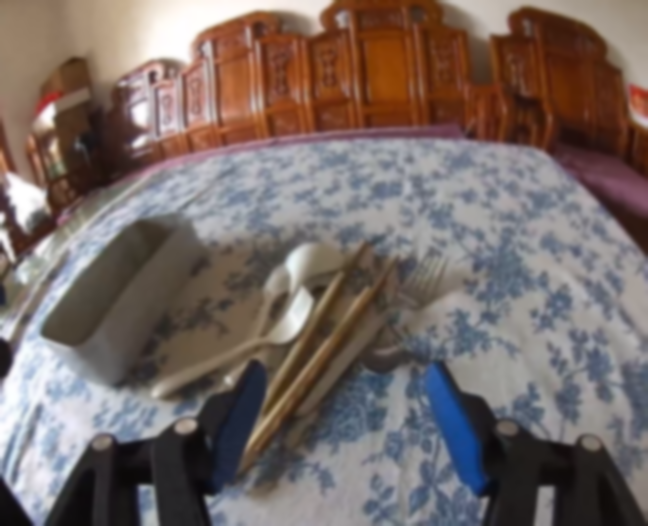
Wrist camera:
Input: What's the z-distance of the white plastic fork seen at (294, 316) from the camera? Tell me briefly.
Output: Approximately 22.5 cm.
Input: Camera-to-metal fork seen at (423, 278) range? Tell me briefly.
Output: Depth: 26.1 cm.
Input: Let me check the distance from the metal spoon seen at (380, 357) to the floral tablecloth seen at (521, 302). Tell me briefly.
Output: About 13.3 cm.
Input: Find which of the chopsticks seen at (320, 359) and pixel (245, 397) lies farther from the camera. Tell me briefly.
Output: The chopsticks seen at (320, 359), I'd say.
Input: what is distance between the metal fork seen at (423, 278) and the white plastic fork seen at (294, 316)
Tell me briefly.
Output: My estimate is 11.9 cm.
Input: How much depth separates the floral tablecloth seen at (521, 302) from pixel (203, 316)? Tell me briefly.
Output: 4.8 cm.
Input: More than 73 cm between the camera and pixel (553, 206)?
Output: No.
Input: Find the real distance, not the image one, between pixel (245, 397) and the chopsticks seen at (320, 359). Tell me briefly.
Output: Approximately 11.8 cm.
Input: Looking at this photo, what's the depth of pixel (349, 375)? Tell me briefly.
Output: I'd say 19.5 cm.
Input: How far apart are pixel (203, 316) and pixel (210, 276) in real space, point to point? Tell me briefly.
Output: About 6.1 cm apart.
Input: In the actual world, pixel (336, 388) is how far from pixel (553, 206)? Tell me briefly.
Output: They're about 38.2 cm apart.
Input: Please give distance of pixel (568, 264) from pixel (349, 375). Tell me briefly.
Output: About 25.1 cm apart.
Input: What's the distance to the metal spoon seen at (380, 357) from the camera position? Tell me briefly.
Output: Roughly 20.3 cm from the viewpoint.
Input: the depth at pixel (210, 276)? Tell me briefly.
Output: Roughly 31.4 cm.
